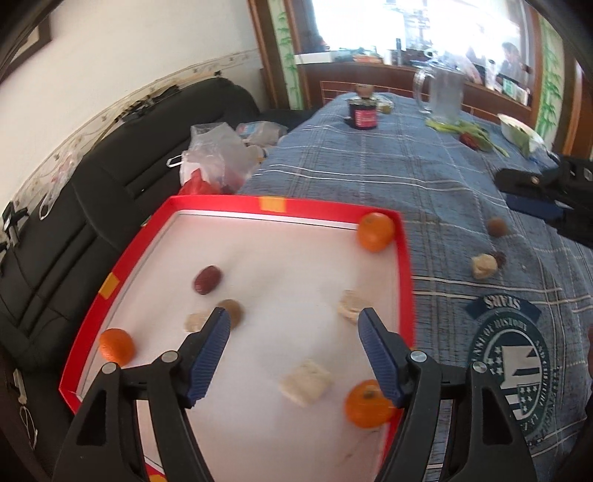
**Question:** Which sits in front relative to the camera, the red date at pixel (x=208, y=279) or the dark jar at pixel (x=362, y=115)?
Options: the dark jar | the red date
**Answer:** the red date

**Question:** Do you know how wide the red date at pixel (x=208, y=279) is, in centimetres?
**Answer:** 1.9 cm

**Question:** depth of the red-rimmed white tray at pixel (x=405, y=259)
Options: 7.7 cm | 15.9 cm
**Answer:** 15.9 cm

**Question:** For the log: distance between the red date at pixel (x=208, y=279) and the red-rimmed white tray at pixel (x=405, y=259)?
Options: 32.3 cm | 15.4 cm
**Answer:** 15.4 cm

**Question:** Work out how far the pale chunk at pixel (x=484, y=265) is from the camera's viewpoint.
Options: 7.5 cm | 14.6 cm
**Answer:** 14.6 cm

